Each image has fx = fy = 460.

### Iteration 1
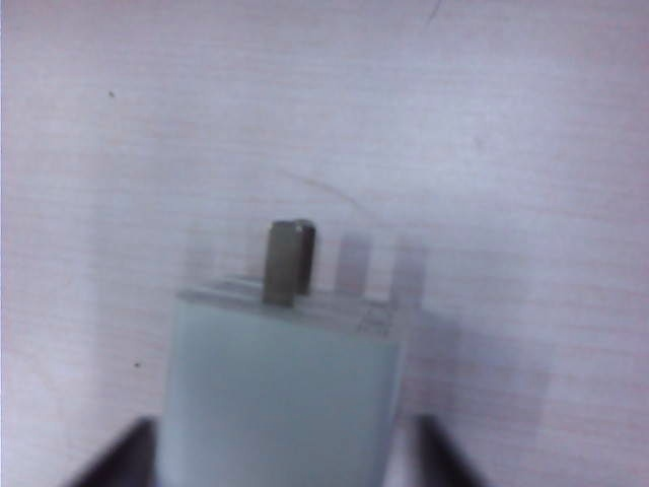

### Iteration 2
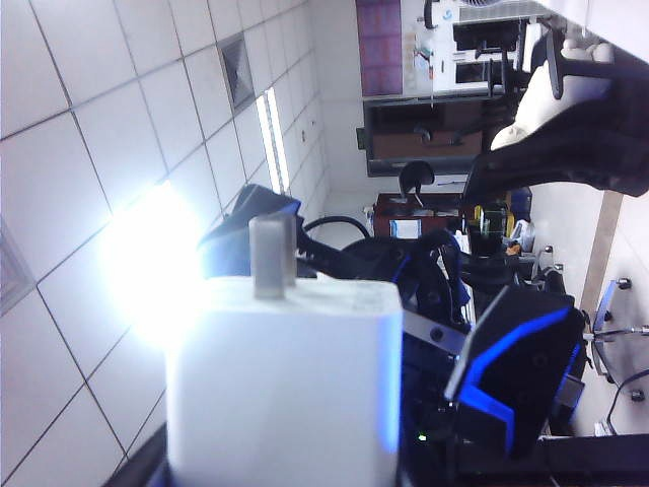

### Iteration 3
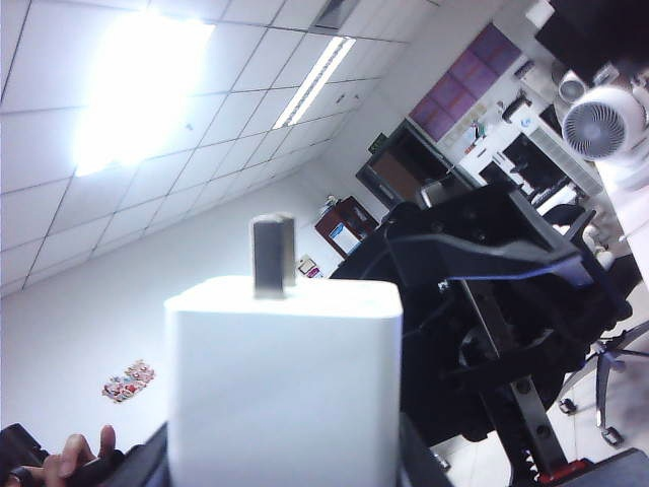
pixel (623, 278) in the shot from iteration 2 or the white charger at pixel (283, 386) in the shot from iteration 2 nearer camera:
The white charger at pixel (283, 386) in the shot from iteration 2
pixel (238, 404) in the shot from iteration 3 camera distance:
3.3 inches
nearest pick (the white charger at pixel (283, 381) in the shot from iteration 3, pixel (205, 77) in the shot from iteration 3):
The white charger at pixel (283, 381) in the shot from iteration 3
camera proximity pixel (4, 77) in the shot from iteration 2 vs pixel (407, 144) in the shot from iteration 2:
Pixel (4, 77) in the shot from iteration 2
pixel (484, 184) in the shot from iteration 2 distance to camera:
73.2 inches
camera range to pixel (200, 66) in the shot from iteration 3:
122.8 inches
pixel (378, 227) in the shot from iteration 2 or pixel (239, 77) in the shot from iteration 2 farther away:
Pixel (378, 227) in the shot from iteration 2
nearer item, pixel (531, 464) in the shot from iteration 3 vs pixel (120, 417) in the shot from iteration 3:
Pixel (531, 464) in the shot from iteration 3
